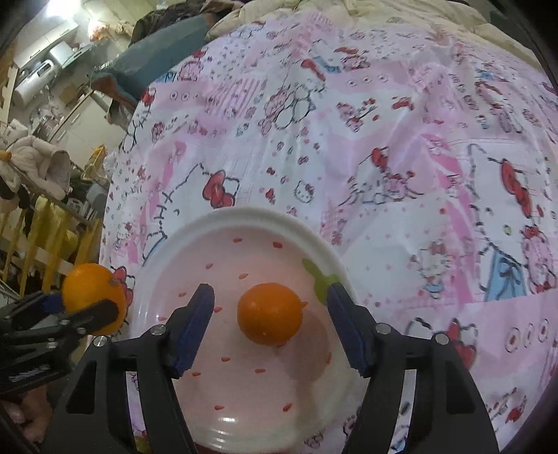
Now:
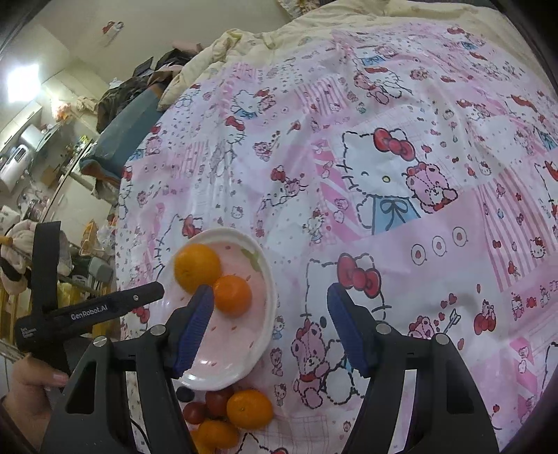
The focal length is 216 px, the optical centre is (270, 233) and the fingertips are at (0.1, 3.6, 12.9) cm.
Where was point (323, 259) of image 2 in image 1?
[435, 325]
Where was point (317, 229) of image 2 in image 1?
[438, 275]
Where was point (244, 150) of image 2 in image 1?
[325, 106]
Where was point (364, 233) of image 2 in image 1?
[478, 296]
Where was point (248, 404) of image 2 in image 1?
out of view
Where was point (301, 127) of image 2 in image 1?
[414, 108]
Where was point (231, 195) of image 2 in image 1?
[299, 163]
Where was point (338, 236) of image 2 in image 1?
[456, 293]
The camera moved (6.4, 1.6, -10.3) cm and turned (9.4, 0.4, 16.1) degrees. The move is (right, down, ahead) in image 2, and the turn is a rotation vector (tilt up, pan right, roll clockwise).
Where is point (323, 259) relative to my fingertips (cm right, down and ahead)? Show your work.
Match in image 1: (435, 325)
Lens distortion: too large to triangulate
Depth ≈ 18.7 cm
Right of the camera ≈ 4.7 cm
Down from the camera ≈ 2.4 cm
Offset = (right, down, depth) - fingertips = (4.7, 2.4, 18.7) - (0.1, 3.6, 12.9) = (4.6, -1.2, 5.8) cm
If I closed now, would that point be between the fingertips? no
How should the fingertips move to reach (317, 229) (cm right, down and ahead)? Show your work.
Match in image 1: (438, 275)
Lens distortion: too large to triangulate
Depth ≈ 20.5 cm
Right of the camera = (x - centre x) * depth / focal length = (317 - 270) * 20.5 / 216 = 4.5 cm
Down from the camera = (y - centre y) * depth / focal length = (229 - 233) * 20.5 / 216 = -0.4 cm
Offset = (right, down, depth) - fingertips = (4.5, -0.4, 20.5) - (0.1, 3.6, 12.9) = (4.4, -4.0, 7.6) cm
If I closed now, would that point be between the fingertips? no
